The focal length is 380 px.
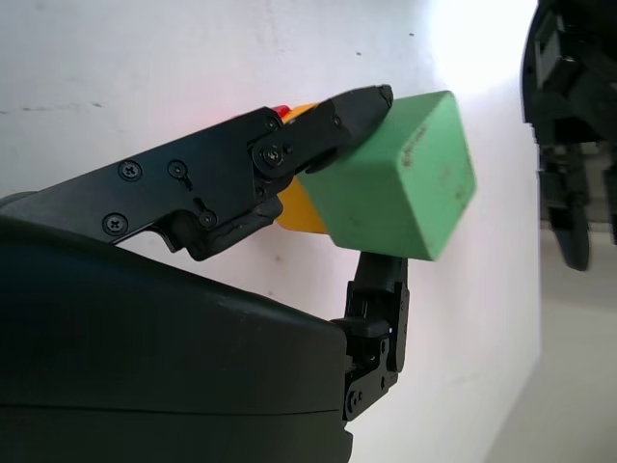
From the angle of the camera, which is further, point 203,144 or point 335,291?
point 335,291

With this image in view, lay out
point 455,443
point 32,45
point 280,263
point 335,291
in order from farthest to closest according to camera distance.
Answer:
point 455,443 → point 335,291 → point 280,263 → point 32,45

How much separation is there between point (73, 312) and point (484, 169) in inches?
21.85

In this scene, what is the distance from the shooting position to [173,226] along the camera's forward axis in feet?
0.272

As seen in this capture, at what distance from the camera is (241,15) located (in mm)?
236

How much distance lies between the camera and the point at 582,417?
37.09 inches

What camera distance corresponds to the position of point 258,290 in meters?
0.264

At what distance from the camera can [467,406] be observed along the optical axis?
557mm

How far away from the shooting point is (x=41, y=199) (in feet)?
0.204

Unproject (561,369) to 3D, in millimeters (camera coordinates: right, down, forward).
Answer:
(702, 393, 1075)

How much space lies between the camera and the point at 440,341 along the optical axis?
0.473 m

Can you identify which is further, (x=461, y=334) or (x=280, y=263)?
(x=461, y=334)

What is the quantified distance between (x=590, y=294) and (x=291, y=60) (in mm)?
1454

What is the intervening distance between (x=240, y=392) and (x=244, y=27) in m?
0.235

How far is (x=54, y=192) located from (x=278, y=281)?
217mm

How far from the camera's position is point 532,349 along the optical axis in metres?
0.787

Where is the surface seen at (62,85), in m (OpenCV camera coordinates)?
(-0.117, -0.068, 0.172)
